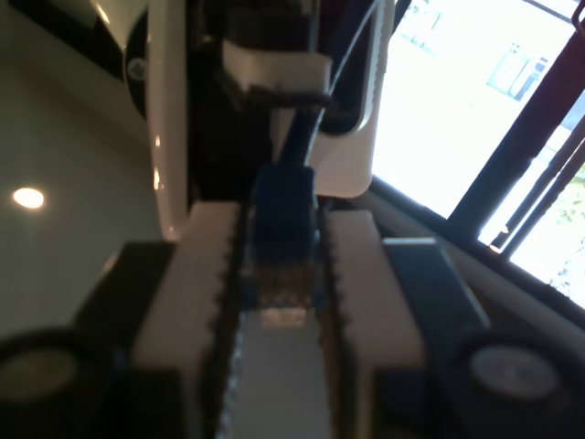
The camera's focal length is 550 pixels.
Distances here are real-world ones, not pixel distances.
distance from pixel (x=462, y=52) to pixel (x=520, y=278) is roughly 1.13 meters
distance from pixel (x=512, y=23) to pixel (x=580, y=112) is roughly 0.50 meters
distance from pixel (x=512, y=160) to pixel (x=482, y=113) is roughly 0.26 meters
